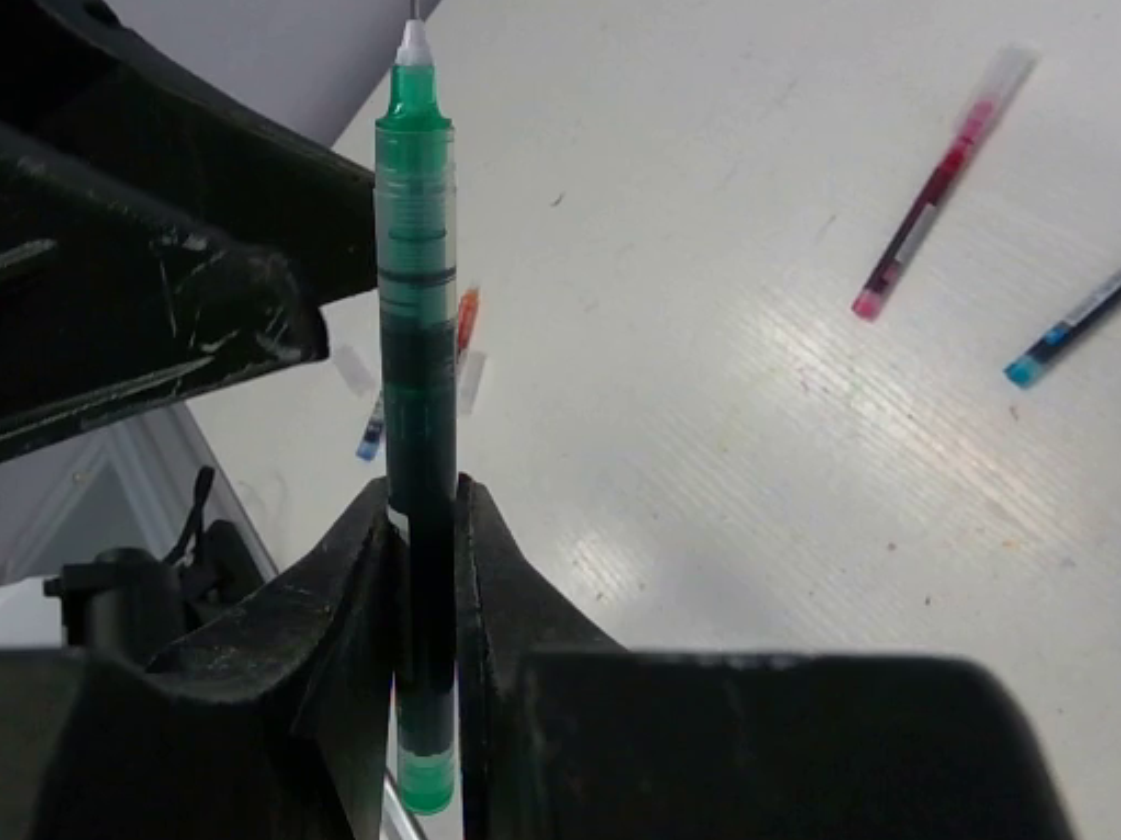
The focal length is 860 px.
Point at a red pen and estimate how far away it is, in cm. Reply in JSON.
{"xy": [937, 202], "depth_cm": 40.0}
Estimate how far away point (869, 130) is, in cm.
43.1
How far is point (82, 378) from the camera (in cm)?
11.9
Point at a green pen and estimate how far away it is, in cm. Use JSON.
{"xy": [420, 354], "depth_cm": 10.8}
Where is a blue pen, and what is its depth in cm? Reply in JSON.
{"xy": [1078, 325], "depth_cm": 35.0}
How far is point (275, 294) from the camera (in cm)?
10.6
